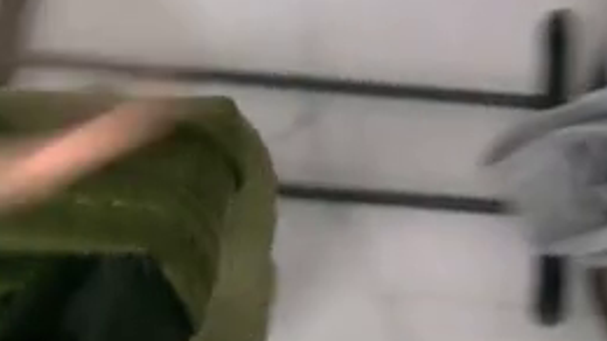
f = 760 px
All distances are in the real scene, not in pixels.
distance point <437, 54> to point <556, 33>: 16 centimeters.
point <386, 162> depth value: 97 centimeters.
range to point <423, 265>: 93 centimeters.
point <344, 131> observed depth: 99 centimeters.
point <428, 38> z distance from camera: 101 centimeters.
